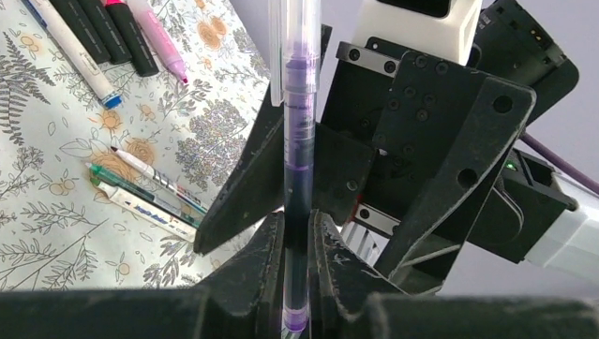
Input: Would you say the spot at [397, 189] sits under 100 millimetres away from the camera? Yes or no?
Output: No
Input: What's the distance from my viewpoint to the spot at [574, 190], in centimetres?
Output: ~28.3 centimetres
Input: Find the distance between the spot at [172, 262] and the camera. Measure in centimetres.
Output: ~35.1 centimetres
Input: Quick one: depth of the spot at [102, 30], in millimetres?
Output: ~374 millimetres
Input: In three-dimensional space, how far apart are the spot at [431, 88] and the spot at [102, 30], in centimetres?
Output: ~32.1 centimetres
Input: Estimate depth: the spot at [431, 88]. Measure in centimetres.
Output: ~18.4 centimetres
